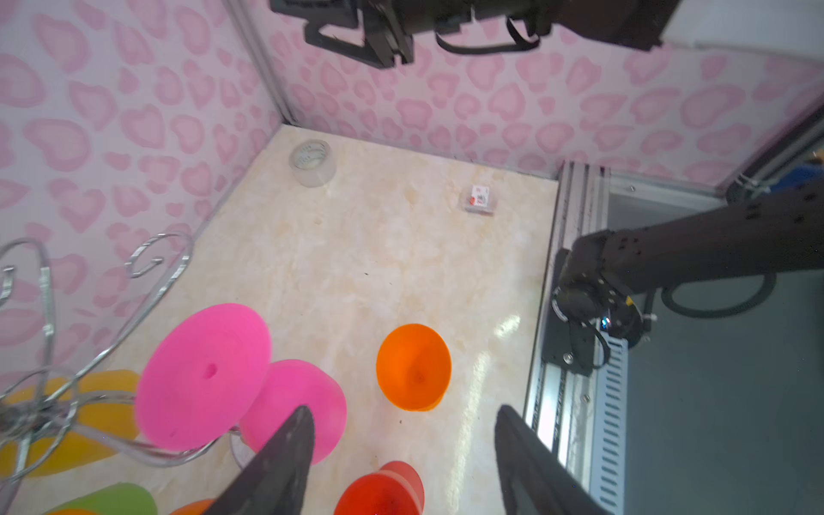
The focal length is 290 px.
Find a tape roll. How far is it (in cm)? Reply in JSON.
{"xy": [313, 170], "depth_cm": 62.9}
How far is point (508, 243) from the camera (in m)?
0.55
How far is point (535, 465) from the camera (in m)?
0.07
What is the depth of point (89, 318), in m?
0.52
